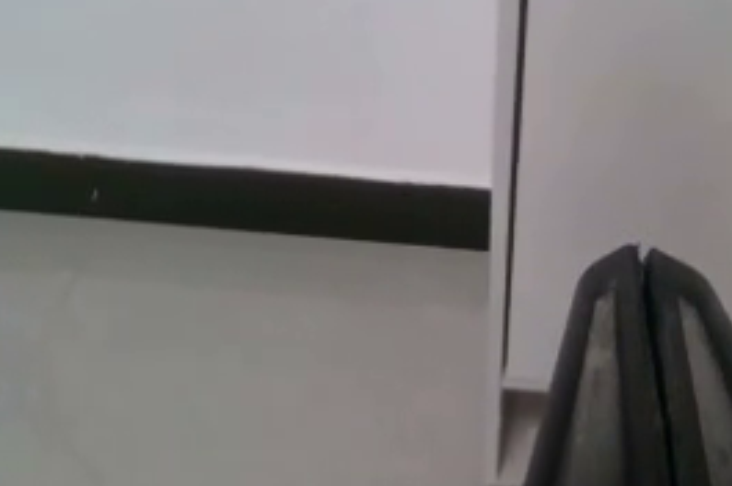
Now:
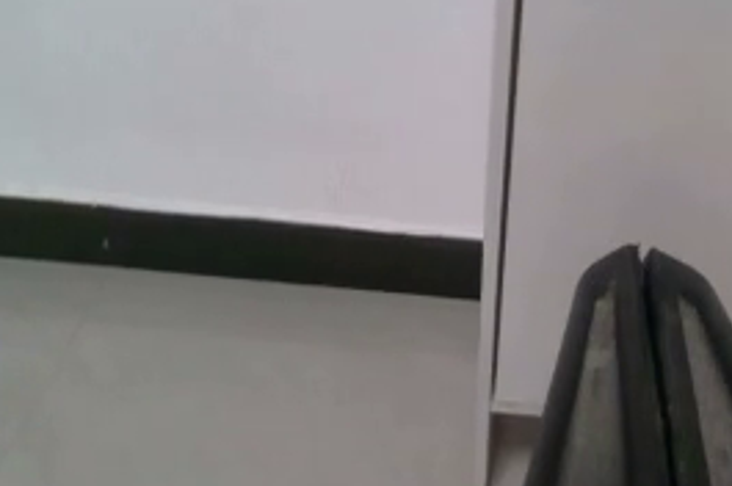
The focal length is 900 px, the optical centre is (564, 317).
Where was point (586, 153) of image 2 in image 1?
[609, 115]
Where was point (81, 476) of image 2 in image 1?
[76, 446]
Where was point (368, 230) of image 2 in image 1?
[371, 181]
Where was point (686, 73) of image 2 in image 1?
[724, 25]
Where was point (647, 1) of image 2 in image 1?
out of view
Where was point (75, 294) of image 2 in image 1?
[65, 250]
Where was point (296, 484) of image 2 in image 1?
[300, 454]
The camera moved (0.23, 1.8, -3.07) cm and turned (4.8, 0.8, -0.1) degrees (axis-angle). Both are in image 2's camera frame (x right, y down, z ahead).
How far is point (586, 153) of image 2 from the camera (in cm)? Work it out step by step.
Match in image 1: (609, 115)
Lens distortion: small
With the camera's turn undone = (609, 115) rotated by (-4.8, -0.8, 0.1) degrees = (596, 193)
Shift in y = 193 − 153 = 40 px
Pixels from centre = 193 − 317 = -124 px
Depth = (focal length × move down − pixels from centre × move ahead) ÷ shift = (900 × 1.8 − (-124) × (-3.07)) ÷ 40 = (1620 − 380.68) ÷ 40 = 1239.32 ÷ 40 = 31.0 cm
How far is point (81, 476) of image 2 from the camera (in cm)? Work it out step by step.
Match in image 1: (76, 446)
Lens distortion: small
With the camera's turn undone = (76, 446) rotated by (-4.8, -0.8, 0.1) degrees = (51, 525)
Shift in y = 525 − 476 = 49 px
Pixels from centre = 525 − 317 = 208 px
Depth = (focal length × move down − pixels from centre × move ahead) ÷ shift = (900 × 1.8 − 208 × (-3.07)) ÷ 49 = (1620 − (-638.56)) ÷ 49 = 2258.56 ÷ 49 = 46.1 cm
